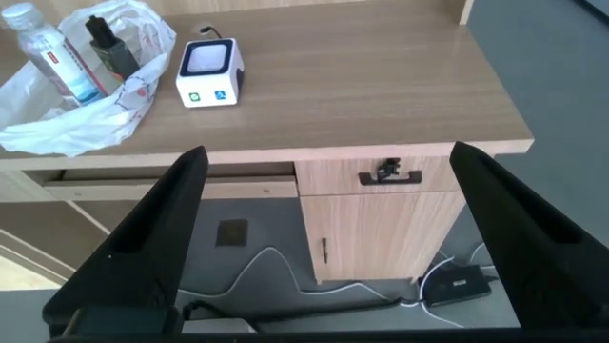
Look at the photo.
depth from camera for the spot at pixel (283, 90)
Estimated at 574 mm.
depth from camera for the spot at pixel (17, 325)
Estimated at 1034 mm.
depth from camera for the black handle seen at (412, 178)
Estimated at 537 mm.
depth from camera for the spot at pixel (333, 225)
Estimated at 716 mm.
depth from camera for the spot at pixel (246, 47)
Estimated at 669 mm.
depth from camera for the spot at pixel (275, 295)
Estimated at 1008 mm.
